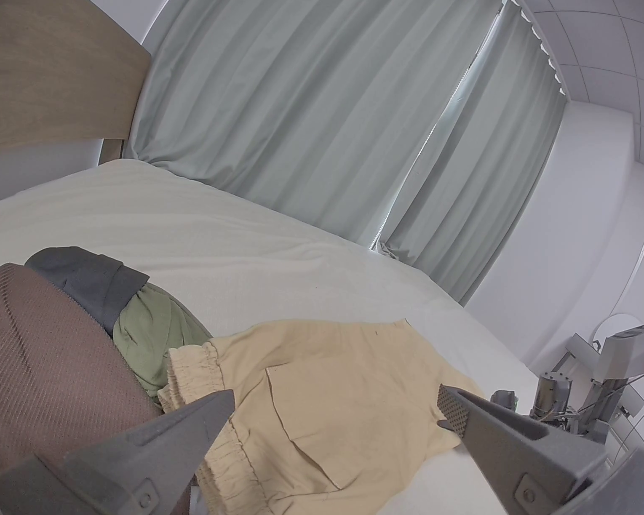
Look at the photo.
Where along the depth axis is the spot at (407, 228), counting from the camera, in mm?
Depth: 1402 millimetres.
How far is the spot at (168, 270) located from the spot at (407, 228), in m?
Roughly 1.383 metres.
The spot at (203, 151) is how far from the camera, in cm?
Roughly 89.6 centimetres from the viewpoint.
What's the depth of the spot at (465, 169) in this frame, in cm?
It's about 127.9 centimetres away.
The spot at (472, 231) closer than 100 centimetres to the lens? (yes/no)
no
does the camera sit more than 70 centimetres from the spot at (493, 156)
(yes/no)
yes
